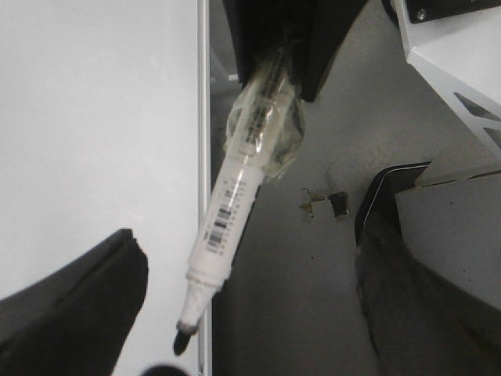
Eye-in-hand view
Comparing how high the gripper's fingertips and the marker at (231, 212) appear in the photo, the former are lower.
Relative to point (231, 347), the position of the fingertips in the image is higher.
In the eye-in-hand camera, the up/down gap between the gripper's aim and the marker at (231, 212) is 1.4 cm up.
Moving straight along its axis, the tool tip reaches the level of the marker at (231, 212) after 1.9 cm.
